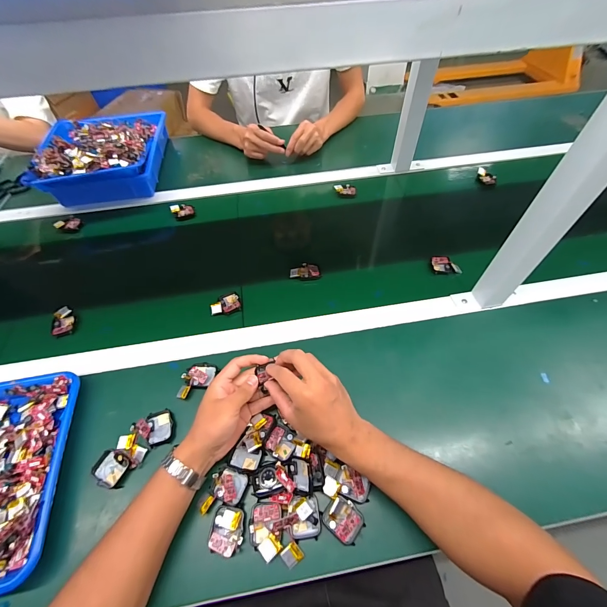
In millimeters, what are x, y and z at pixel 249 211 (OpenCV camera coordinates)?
(-128, -216, 711)

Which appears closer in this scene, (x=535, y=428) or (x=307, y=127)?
(x=535, y=428)

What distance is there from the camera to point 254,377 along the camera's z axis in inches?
16.16

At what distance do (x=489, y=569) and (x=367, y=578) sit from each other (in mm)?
265

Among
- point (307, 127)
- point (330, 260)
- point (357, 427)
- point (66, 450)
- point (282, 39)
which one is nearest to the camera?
point (282, 39)

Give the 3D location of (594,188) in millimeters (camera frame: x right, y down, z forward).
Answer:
(328, -130, 342)

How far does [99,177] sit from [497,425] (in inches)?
33.74

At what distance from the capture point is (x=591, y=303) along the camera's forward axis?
0.53 m

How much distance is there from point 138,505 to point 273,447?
0.529ft

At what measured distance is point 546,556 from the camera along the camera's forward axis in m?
0.28

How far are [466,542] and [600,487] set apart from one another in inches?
8.74

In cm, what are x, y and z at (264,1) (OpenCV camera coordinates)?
(-2.7, -20.6, 20.6)

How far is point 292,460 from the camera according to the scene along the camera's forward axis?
390mm

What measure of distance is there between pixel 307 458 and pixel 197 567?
168 mm

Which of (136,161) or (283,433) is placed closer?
(283,433)

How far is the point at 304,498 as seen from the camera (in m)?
0.37

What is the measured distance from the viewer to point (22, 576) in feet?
1.07

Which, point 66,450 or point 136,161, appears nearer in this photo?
point 66,450

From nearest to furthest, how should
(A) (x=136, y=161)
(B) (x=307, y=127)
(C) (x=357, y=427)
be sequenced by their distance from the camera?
(C) (x=357, y=427) → (A) (x=136, y=161) → (B) (x=307, y=127)

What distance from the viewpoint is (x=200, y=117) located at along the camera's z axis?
2.783 ft

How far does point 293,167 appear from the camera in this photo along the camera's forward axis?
2.738 ft

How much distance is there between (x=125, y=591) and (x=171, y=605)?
2.36 inches

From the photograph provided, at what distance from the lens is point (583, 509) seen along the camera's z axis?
1.221 feet
